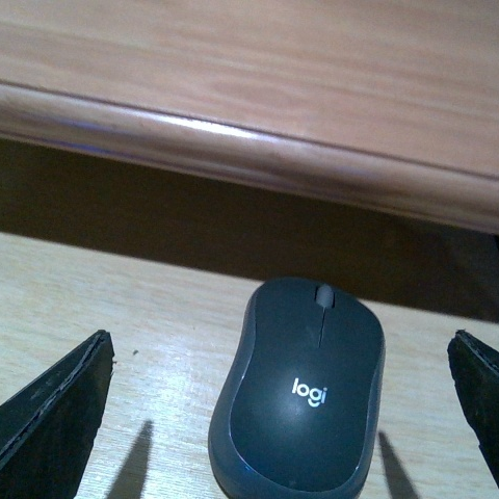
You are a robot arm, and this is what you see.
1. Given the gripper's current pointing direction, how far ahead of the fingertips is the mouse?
1.7 centimeters
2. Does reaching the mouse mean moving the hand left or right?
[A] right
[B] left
[A]
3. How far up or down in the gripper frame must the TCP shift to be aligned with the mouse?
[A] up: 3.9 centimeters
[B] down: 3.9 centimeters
[B]
